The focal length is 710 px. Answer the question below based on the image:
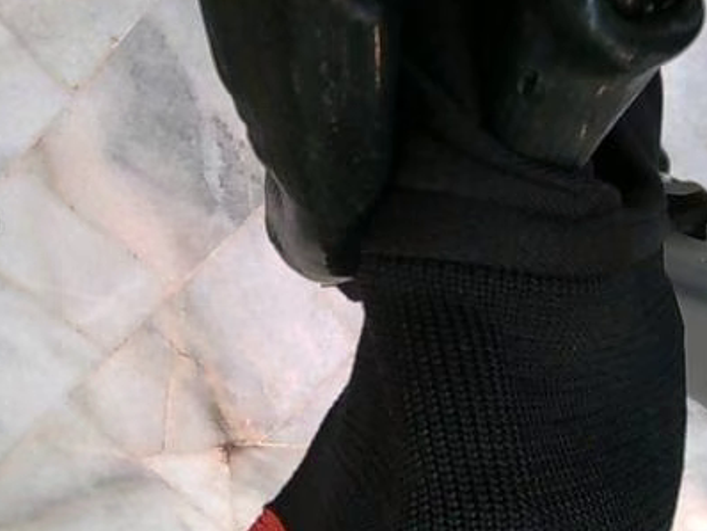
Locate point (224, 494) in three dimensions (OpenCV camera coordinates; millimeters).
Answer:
(-189, 338, 1031)

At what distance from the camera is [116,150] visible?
0.875 meters

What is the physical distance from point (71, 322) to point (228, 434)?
26.1cm

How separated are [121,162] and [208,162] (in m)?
0.108

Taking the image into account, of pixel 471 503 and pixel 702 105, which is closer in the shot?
pixel 471 503

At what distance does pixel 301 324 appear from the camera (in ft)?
3.047

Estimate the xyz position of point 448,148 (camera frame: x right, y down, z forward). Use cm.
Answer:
(0.9, -1.0, 6.4)

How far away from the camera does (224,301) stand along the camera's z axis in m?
0.924

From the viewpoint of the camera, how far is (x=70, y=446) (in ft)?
3.360

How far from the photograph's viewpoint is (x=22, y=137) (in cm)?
88.4

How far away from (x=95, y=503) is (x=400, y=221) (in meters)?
1.126

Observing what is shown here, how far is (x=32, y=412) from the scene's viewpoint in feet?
3.317

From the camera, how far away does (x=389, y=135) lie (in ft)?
0.209

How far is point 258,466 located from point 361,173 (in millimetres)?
999

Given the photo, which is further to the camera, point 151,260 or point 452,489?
point 151,260

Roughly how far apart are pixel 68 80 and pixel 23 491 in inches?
24.27

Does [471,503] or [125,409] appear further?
[125,409]

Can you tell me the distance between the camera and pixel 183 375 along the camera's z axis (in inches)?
38.11

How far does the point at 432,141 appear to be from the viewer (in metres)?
0.064

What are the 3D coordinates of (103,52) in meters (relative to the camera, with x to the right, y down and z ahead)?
(-0.288, -0.246, 0.839)

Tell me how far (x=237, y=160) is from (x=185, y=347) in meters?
0.266
